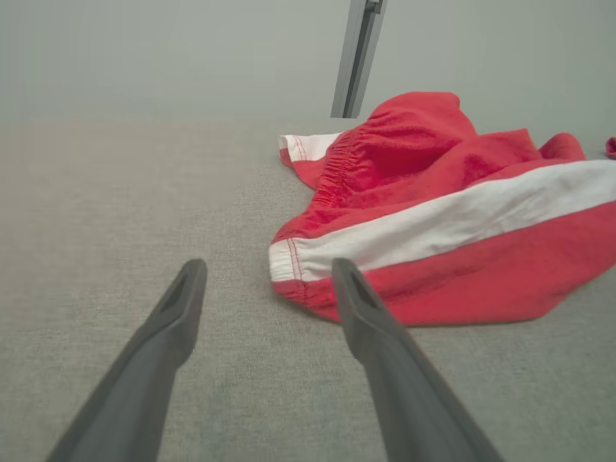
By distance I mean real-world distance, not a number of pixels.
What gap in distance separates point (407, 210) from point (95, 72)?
693 millimetres

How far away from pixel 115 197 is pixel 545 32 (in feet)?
2.970

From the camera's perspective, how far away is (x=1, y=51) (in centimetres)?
51.8

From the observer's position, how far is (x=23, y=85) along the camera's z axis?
22.07 inches

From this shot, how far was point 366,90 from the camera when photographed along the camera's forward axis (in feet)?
2.408

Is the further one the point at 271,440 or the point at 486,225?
the point at 486,225

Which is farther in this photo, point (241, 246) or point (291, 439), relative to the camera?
point (241, 246)

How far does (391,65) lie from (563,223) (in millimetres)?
615

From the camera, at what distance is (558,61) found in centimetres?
76.2

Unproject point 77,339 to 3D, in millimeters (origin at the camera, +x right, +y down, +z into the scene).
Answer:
(-115, 54, 142)

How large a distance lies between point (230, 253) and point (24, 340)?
0.116m

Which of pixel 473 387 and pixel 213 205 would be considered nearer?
pixel 473 387

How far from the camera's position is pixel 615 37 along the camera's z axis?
742 millimetres

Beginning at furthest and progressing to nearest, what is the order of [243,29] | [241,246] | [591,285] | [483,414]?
[243,29], [591,285], [241,246], [483,414]

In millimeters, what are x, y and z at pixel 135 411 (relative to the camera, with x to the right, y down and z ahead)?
(-32, 33, 53)

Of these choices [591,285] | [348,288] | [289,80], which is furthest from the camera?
[289,80]

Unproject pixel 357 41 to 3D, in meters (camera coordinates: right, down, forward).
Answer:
(0.100, -0.389, 0.671)

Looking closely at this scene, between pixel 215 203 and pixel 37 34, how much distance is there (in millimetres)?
611

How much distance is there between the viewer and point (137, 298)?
0.535ft

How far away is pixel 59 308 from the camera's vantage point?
151 millimetres

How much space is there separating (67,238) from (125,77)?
557mm

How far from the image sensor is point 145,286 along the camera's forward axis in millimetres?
170

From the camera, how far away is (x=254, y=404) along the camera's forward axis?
13.8 cm
